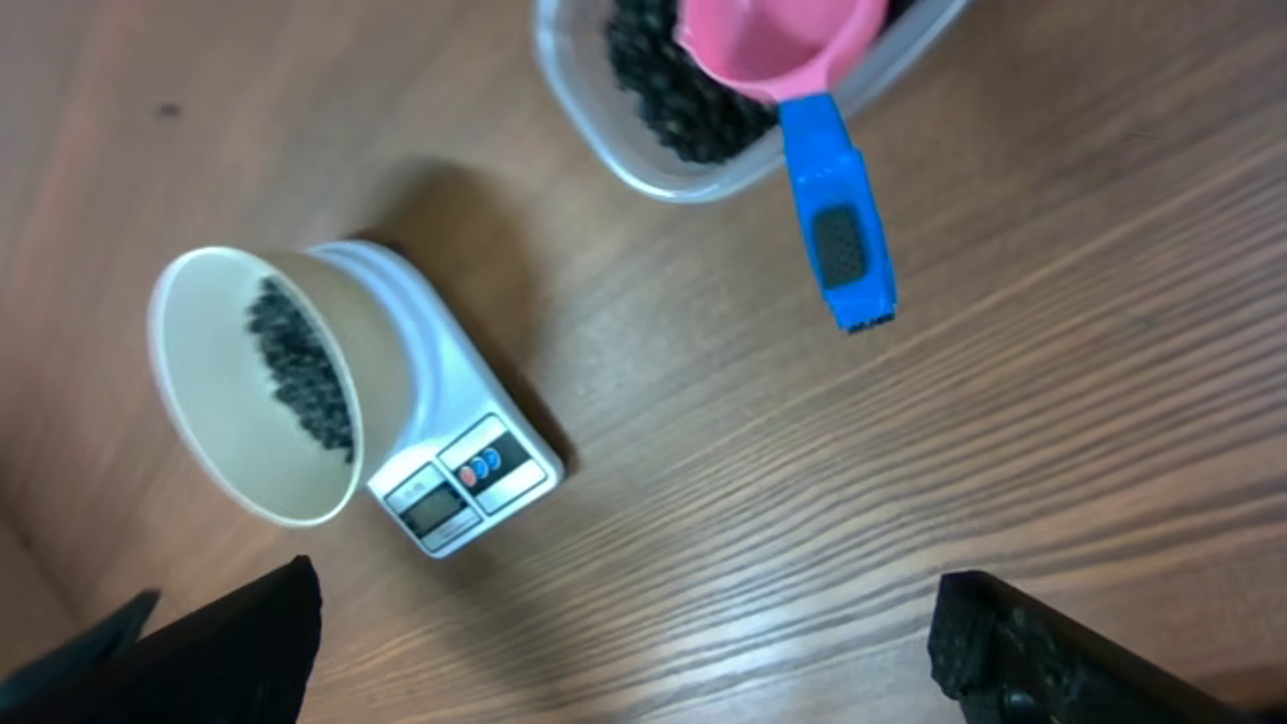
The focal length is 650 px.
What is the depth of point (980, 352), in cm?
29.9
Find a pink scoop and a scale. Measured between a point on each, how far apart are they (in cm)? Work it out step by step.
Pink scoop: at (775, 47), depth ≈ 25.0 cm
Scale: at (471, 469), depth ≈ 43.0 cm
Difference across the image ≈ 25.2 cm
Depth difference = 43.0 - 25.0 = 18.0 cm
Distance = sqrt(difference across the image^2 + depth difference^2) = sqrt(25.2^2 + 18.0^2) = 31.0 cm
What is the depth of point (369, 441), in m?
0.345
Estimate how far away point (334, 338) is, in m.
0.329
